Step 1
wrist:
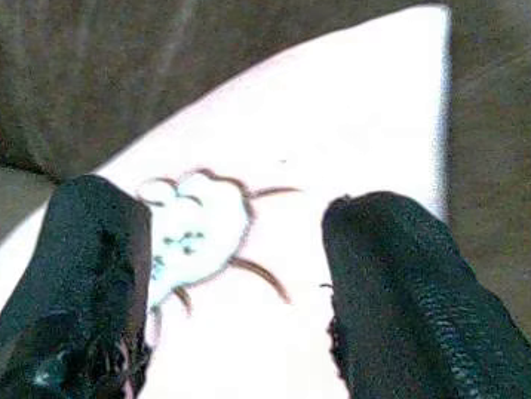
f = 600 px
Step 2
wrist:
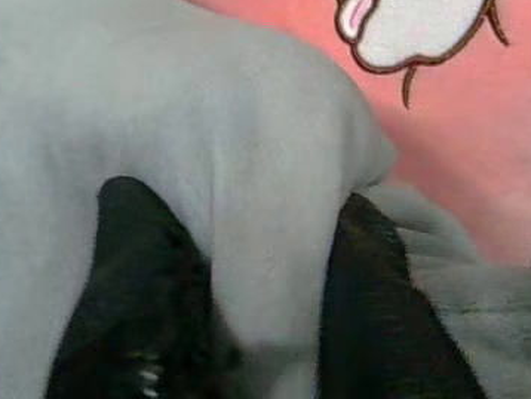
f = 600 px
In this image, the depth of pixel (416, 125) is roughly 9.5 in.
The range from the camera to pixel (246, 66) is 3.3 in.
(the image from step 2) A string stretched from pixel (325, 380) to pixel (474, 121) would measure 7.5 in.
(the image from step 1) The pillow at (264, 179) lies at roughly 9.1 in from the camera.
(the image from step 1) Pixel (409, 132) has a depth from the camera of 10.3 in.
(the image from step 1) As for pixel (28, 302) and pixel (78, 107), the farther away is pixel (78, 107).
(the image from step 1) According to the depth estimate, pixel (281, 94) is 11.0 in from the camera.
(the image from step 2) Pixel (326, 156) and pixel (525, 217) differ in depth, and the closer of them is pixel (326, 156).
